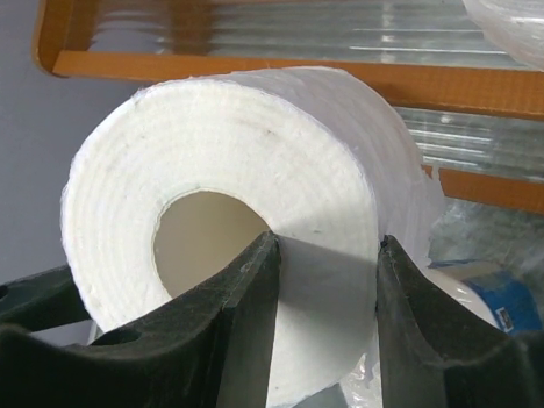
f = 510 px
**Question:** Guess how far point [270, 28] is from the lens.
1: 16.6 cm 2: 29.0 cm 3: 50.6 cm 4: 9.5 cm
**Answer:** 3

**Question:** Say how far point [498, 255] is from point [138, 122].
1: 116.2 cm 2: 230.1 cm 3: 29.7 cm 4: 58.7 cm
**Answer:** 3

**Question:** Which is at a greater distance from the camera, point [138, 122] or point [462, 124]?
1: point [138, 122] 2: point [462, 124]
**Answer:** 2

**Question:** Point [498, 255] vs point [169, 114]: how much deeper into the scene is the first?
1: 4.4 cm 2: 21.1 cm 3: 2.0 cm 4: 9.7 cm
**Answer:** 2

